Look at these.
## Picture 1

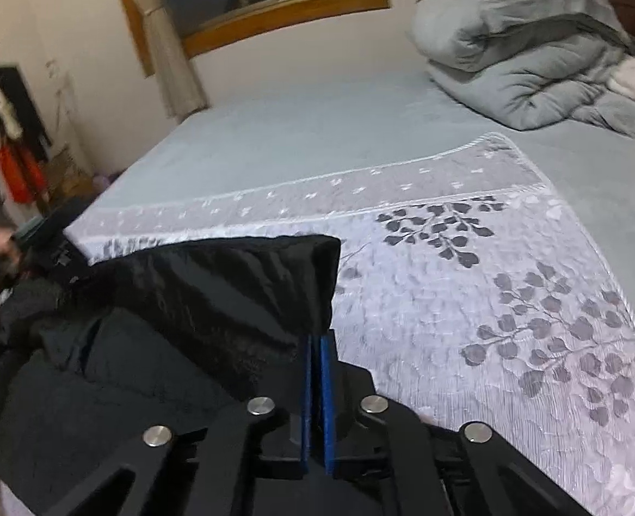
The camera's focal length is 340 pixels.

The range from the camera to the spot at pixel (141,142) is 211 centimetres.
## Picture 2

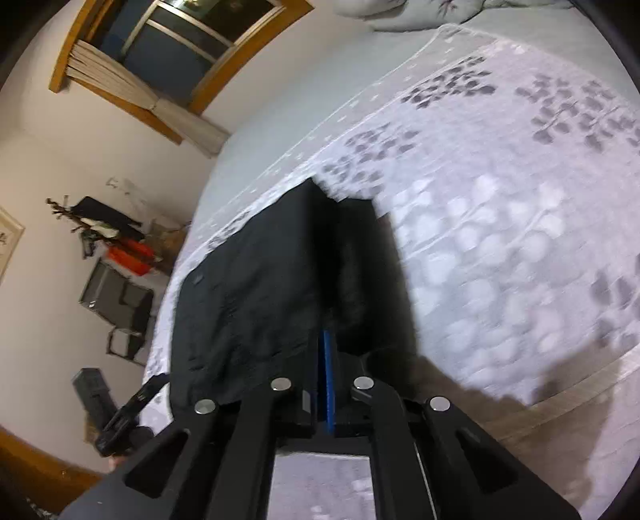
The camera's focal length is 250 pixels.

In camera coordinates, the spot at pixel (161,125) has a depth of 150 centimetres.
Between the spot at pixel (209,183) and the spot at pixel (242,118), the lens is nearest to the spot at pixel (209,183).
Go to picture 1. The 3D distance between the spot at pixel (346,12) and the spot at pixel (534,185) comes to 162 centimetres.
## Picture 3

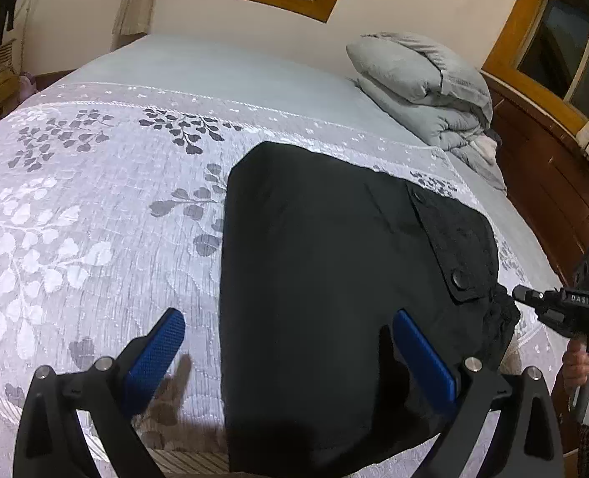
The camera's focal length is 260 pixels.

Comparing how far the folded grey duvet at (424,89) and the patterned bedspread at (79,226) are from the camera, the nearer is the patterned bedspread.
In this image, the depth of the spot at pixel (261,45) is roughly 140 centimetres.
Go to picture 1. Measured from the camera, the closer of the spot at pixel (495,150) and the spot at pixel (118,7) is the spot at pixel (495,150).
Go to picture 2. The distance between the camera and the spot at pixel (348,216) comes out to 21 centimetres.
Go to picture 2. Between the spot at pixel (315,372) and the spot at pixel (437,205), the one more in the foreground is the spot at pixel (315,372).
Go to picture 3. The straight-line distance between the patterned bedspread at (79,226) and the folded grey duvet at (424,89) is 110 centimetres.
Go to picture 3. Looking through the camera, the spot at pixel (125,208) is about 21 centimetres away.
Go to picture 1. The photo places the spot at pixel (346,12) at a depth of 146 centimetres.
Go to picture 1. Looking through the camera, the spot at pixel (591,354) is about 21 centimetres away.
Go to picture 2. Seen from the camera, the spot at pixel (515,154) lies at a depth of 15 centimetres.
